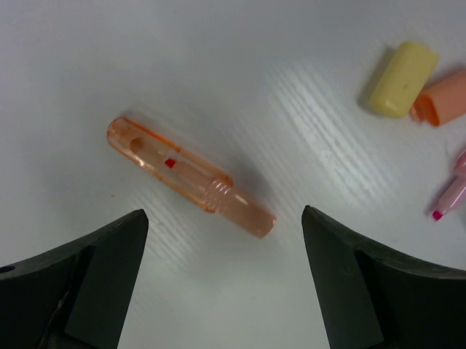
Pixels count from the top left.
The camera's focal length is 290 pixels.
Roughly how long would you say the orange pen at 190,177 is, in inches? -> 4.7 in
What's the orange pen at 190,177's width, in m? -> 0.027 m
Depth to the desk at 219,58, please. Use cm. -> 17.1 cm
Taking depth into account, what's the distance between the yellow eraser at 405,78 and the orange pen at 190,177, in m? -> 0.137 m
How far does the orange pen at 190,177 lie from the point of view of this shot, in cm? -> 18.1 cm
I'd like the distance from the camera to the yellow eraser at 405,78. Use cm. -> 16.0 cm
